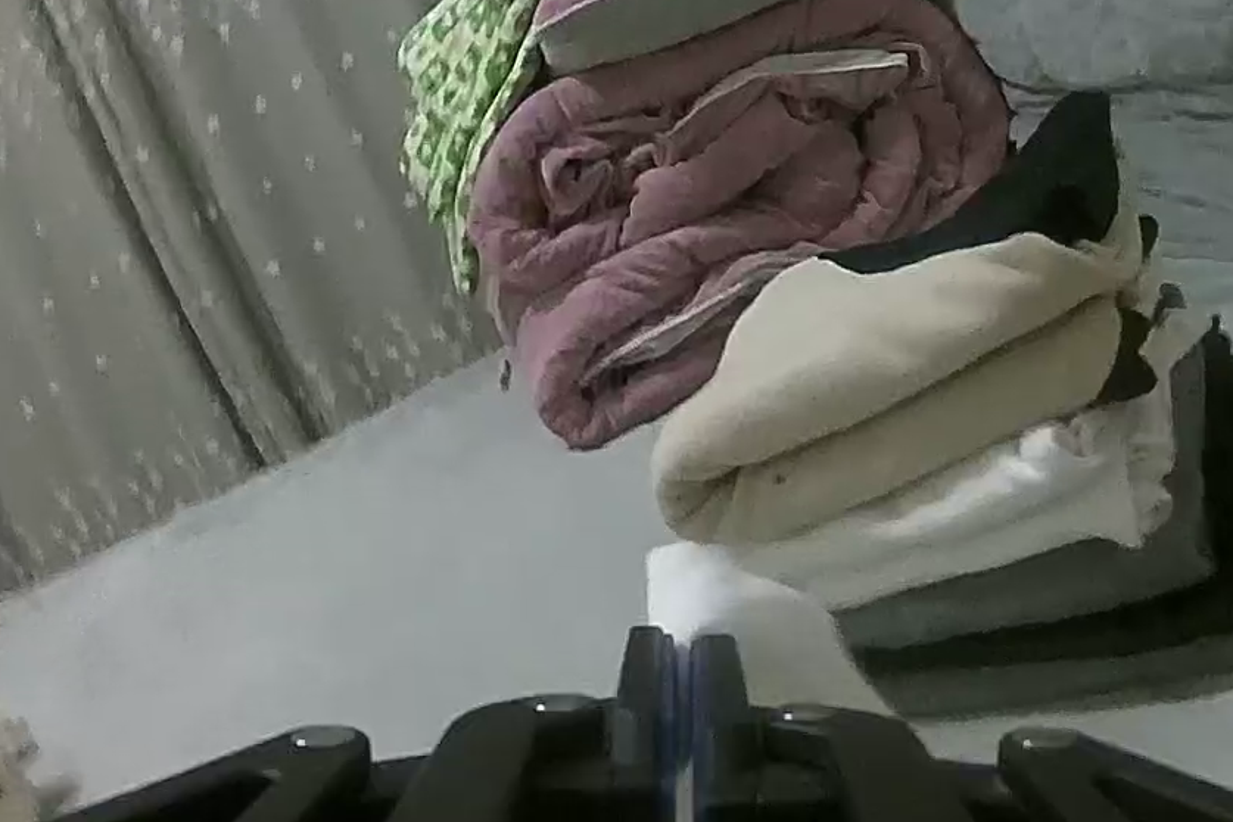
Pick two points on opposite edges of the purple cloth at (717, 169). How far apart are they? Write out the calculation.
Physical size ≈ 50.6 cm
Endpoints: (503, 321), (941, 12)
Size in the image = √((941 - 503)² + (321 - 12)²) = 536 px
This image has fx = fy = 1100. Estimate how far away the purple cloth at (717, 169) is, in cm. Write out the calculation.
Depth = focal length · physical size / size in the image = 1100 · 50.6 / 536 = 103.8 cm
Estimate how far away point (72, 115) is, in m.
2.173
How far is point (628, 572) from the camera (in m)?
0.669
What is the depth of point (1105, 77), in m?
0.767
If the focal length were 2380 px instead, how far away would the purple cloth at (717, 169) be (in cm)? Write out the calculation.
Depth = focal length · physical size / size in the image = 2380 · 50.6 / 536 = 224.7 cm
